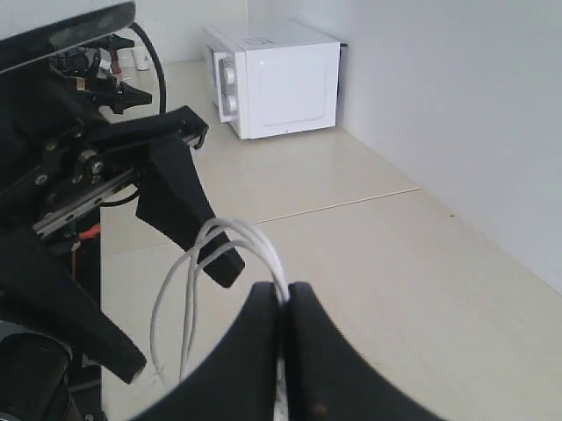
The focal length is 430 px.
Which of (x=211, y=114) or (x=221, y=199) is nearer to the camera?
(x=221, y=199)

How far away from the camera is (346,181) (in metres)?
1.019

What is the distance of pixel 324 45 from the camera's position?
3.837 ft

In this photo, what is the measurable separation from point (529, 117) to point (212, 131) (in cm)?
85.2

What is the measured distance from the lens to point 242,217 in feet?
2.975

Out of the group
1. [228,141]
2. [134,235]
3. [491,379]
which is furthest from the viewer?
[228,141]

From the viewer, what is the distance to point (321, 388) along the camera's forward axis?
69 millimetres

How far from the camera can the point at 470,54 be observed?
78.4 centimetres

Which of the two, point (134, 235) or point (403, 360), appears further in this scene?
point (134, 235)

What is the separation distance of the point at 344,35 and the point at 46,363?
106.3 centimetres

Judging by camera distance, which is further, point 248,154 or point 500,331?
point 248,154

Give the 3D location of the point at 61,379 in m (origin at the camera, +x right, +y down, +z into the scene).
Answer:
(-0.218, 0.187, 0.439)

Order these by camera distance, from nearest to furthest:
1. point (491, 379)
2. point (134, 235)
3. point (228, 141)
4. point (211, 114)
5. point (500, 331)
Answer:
point (491, 379), point (500, 331), point (134, 235), point (228, 141), point (211, 114)

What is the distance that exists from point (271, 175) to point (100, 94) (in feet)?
1.438

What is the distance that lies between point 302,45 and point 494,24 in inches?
21.19

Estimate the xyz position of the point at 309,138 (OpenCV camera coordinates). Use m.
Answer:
(0.087, -0.159, 1.239)

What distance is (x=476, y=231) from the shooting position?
84.0cm

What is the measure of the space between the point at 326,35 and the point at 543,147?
0.783 m

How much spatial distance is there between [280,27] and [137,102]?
0.582 meters

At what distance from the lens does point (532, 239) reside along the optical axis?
2.377ft

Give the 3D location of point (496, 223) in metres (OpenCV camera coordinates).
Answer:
(0.396, 0.054, 0.795)

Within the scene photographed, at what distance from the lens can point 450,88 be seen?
2.770 ft

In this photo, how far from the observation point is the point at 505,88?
2.373 ft
